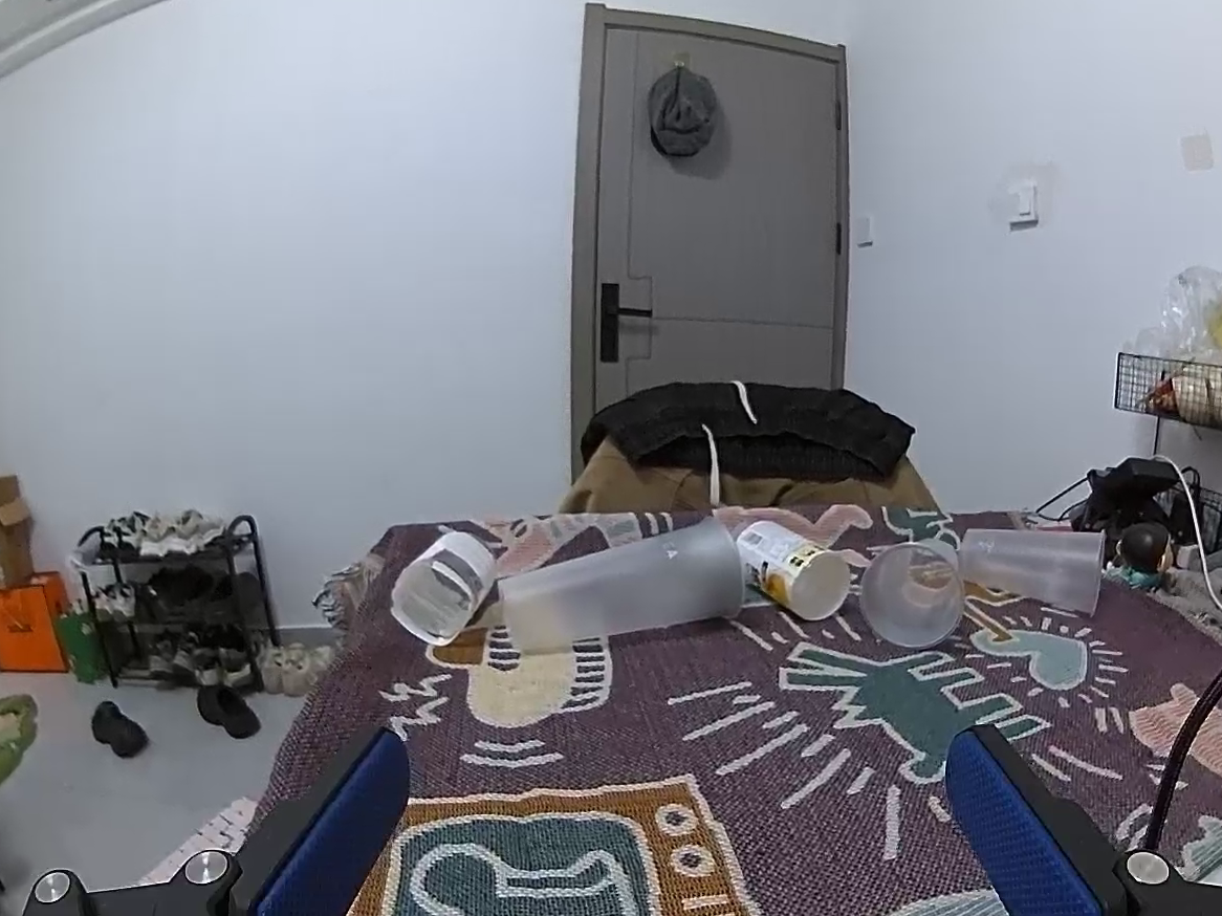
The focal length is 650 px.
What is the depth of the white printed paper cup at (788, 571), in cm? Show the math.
Actual span ≈ 6.1 cm
Edges: (771, 599), (808, 540)
Apparent span = sqrt((808 - 771)^2 + (599 - 540)^2) = 70 px
Depth = focal length * actual span / apparent span = 650 * 6.1 / 70 = 56.6 cm
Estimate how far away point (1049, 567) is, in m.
0.564
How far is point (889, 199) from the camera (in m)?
1.655
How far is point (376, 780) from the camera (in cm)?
9.3
